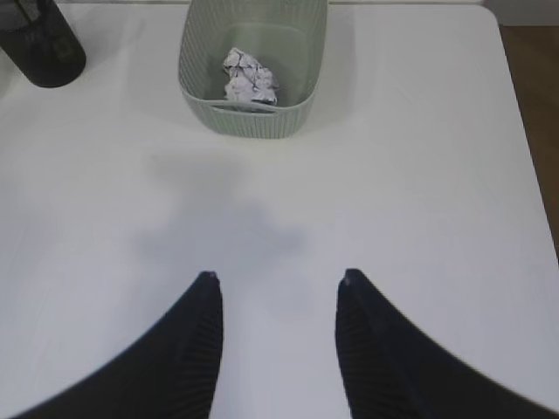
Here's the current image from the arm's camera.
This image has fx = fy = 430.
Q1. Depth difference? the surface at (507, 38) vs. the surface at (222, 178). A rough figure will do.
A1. roughly 99 cm

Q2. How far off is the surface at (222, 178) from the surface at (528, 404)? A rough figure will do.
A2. roughly 46 cm

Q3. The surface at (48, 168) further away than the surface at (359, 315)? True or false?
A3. true

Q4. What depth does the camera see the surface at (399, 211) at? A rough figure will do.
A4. roughly 49 cm

